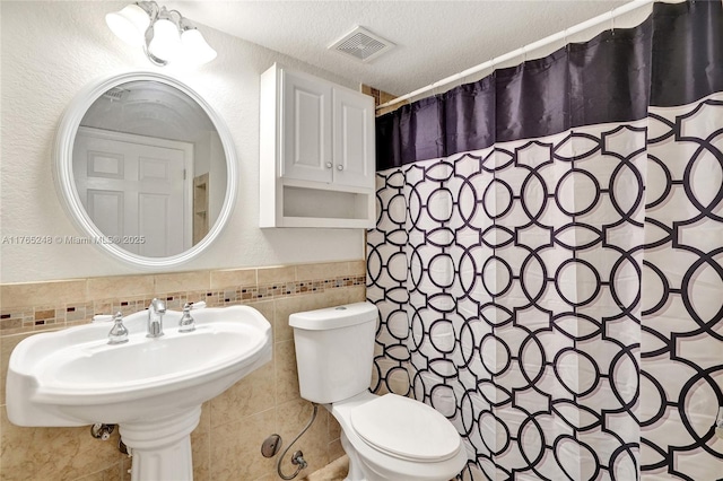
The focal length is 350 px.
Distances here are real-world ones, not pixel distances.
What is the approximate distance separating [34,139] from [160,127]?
39 centimetres

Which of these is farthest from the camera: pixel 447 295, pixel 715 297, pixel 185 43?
pixel 447 295

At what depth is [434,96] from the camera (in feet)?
5.75

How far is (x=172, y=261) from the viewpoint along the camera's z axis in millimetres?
1372

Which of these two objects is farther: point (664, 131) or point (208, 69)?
point (208, 69)

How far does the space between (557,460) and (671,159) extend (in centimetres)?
111

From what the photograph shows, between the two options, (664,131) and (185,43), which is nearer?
(664,131)

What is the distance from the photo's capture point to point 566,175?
1274mm

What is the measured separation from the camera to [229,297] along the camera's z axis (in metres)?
1.52

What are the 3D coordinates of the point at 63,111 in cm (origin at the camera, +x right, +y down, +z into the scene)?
(-100, -43, 119)

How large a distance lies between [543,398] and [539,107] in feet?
3.66

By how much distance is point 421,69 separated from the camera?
6.20ft

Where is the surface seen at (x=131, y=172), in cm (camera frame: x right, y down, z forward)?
(-86, -25, 132)

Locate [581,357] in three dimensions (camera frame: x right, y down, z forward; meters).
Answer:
(0.77, 0.41, 1.24)

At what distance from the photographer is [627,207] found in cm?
118

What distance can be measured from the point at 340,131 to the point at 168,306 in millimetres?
1111

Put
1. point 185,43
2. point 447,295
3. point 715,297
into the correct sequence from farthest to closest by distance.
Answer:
point 447,295, point 185,43, point 715,297

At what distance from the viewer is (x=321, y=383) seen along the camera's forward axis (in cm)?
161

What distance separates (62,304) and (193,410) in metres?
0.56

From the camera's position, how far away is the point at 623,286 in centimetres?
119

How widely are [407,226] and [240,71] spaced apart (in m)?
1.08

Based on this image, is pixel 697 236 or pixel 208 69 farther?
pixel 208 69

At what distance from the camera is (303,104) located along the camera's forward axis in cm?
165
